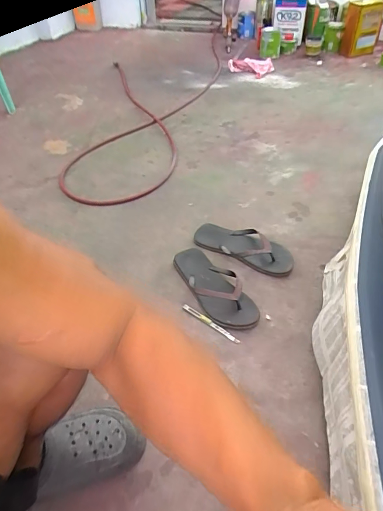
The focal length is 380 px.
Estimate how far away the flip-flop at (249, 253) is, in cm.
98.4
